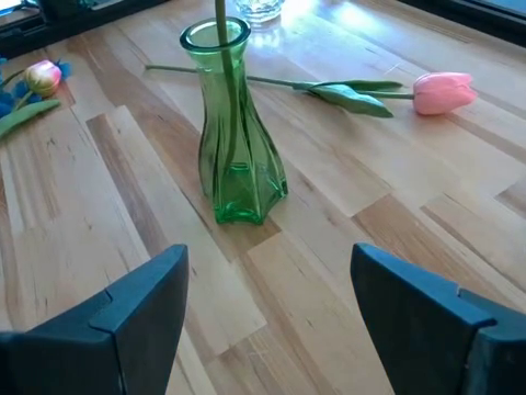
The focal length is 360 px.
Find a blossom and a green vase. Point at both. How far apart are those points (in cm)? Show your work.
Blossom: pixel (443, 89), depth ≈ 29.2 cm
Green vase: pixel (240, 166), depth ≈ 22.9 cm
Offset in the image plane ≈ 18.1 cm
Depth offset = 29.2 - 22.9 = 6.3 cm
Straight-line distance = √(offset in the image plane² + depth offset²) = √(18.1² + 6.3²) = 19.2 cm
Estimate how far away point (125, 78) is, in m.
0.41
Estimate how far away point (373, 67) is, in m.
0.37
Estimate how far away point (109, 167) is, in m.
0.32
